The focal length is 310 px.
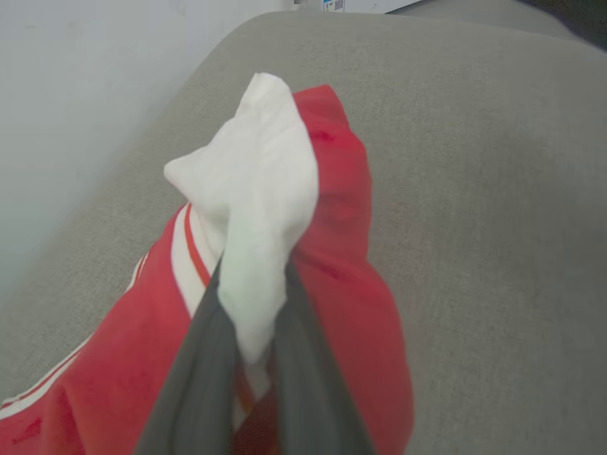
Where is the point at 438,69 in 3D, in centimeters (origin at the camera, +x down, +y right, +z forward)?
(-17.7, 15.0, 35.6)

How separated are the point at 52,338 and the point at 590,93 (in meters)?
0.54

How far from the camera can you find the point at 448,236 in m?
0.24

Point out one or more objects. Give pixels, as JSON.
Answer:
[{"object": "printed label", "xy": [329, 5]}]

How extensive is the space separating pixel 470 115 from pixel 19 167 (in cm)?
53.1

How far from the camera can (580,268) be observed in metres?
0.24

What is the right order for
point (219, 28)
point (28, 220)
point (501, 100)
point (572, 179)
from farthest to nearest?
point (219, 28), point (28, 220), point (501, 100), point (572, 179)

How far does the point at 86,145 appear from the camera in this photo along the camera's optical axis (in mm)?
422

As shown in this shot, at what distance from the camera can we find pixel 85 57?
1.231 ft

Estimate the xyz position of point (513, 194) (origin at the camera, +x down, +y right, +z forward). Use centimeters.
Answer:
(-2.7, 16.9, 26.7)

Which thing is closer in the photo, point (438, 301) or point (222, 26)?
point (438, 301)

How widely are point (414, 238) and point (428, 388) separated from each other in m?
0.10

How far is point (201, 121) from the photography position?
0.34 metres

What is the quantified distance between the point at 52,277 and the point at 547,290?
38.5cm

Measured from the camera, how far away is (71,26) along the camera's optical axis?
1.131ft

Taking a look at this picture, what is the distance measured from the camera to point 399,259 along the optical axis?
0.23m

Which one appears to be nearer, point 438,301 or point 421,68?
point 438,301

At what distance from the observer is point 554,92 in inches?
12.93
